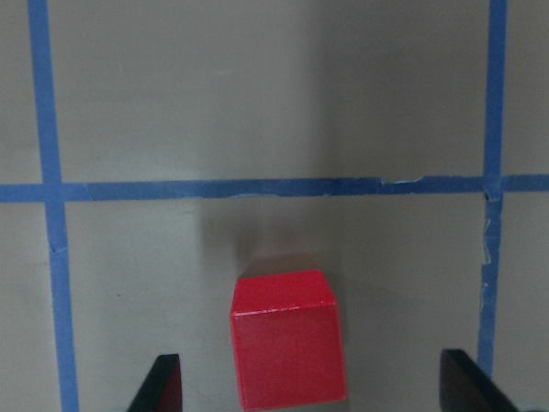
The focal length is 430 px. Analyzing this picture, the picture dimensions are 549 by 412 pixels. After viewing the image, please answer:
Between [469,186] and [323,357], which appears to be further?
[469,186]

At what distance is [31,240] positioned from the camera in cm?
22.7

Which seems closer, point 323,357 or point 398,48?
point 323,357

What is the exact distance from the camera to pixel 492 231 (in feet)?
0.780

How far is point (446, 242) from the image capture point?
237mm

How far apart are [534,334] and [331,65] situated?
0.636 feet

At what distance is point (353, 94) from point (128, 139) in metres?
0.120

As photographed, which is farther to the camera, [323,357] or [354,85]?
[354,85]

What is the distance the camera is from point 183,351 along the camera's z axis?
0.239 meters

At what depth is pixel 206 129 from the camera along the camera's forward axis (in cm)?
22.3

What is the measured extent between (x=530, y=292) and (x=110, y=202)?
9.46 inches

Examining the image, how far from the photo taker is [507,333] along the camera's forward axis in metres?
0.246

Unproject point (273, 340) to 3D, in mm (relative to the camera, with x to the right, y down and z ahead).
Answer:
(-1, 60, 189)

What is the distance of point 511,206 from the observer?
0.236 m

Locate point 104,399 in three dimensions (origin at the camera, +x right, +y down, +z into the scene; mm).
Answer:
(-97, 110, 241)

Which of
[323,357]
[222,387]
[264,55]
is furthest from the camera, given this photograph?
[222,387]

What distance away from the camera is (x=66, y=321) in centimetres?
23.3

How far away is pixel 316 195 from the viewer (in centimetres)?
23.1

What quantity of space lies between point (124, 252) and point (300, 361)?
11.0 cm

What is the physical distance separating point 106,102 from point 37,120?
0.120 feet

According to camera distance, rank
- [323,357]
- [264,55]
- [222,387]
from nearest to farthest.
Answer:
1. [323,357]
2. [264,55]
3. [222,387]

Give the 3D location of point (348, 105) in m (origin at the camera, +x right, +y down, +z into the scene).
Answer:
(0.039, -0.053, 0.225)

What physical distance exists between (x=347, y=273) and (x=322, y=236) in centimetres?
2.6
